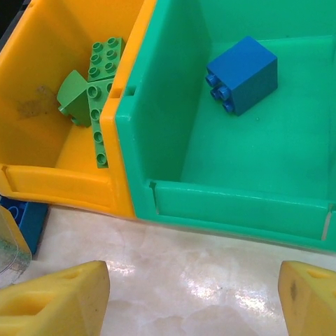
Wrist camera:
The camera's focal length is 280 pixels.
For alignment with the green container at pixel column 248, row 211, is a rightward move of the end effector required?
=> Yes.
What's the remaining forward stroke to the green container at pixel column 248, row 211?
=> Approximately 5 centimeters.
